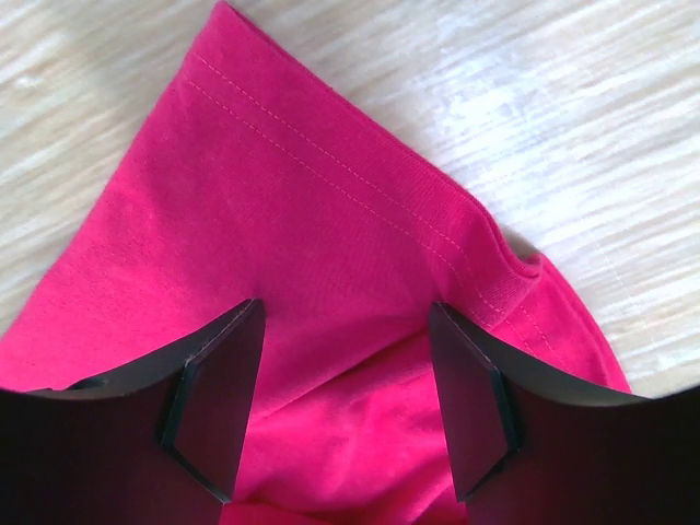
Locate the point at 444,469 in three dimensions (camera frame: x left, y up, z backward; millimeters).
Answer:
(-38, -84, -173)

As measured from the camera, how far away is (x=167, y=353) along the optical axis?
96 mm

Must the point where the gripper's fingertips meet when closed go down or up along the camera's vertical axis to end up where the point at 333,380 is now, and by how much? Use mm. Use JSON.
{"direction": "down", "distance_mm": 27}

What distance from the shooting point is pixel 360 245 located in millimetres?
141

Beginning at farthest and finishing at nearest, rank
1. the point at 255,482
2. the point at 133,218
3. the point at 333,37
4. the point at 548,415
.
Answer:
the point at 255,482
the point at 133,218
the point at 333,37
the point at 548,415

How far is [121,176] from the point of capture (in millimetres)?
134

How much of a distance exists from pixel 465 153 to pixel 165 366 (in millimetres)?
101

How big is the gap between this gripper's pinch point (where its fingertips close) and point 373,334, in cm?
1.4

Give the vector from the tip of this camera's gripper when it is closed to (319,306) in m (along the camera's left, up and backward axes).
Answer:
(0.008, 0.002, -0.001)

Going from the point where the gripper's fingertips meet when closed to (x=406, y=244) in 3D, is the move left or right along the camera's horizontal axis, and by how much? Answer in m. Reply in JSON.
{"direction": "right", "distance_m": 0.021}

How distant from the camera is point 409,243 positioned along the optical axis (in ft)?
0.461

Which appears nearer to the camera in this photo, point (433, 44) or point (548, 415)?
point (548, 415)

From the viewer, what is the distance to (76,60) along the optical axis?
12.2cm

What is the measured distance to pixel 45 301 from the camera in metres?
0.152

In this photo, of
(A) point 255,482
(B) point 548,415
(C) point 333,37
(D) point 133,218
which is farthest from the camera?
(A) point 255,482

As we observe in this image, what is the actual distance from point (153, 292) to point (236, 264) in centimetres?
3.3

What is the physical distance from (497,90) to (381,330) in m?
0.086

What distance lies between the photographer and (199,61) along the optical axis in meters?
0.122

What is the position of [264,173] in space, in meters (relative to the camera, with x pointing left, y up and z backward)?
(0.028, 0.028, -0.135)

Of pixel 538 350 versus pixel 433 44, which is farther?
pixel 538 350

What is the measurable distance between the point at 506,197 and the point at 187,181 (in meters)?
0.102

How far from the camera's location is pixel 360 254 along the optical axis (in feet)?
0.466

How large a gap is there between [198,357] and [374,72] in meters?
0.090

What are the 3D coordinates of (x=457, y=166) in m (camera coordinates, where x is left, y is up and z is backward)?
(-0.033, 0.029, -0.133)

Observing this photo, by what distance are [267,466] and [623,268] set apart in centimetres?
15.7

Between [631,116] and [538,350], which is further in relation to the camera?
[538,350]

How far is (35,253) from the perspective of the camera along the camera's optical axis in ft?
0.478
